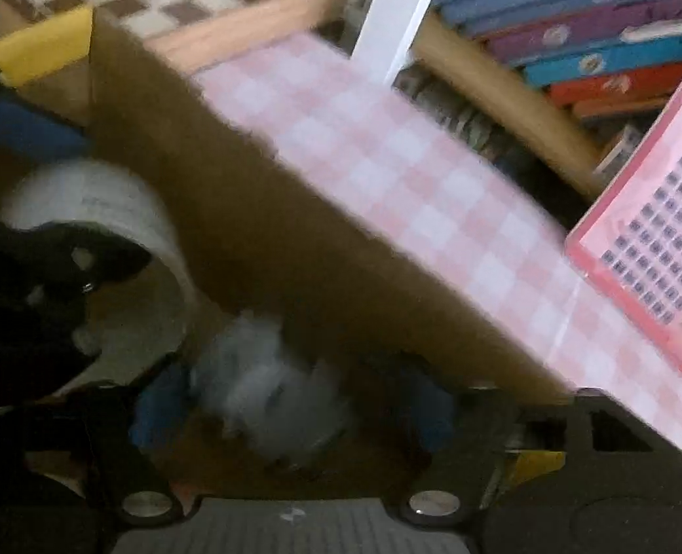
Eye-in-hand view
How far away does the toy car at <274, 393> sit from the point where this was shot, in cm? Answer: 12.1 cm
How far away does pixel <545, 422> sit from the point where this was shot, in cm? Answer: 8.4 cm
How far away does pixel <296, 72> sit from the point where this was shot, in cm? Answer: 36.2 cm
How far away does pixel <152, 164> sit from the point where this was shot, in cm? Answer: 19.2 cm
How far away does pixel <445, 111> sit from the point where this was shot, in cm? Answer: 43.3 cm
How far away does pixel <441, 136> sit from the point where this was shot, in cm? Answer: 37.5 cm
